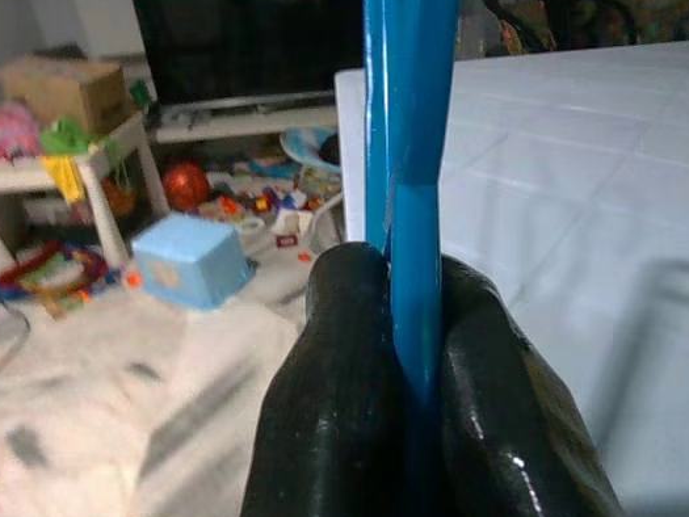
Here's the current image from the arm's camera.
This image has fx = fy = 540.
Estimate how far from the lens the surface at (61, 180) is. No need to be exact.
160 cm
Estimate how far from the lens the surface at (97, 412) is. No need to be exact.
125 cm
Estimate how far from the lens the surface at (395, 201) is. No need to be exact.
7 cm
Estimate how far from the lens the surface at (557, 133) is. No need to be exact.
51 cm
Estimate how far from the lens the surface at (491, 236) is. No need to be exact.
35 cm
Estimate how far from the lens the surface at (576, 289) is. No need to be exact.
29 cm
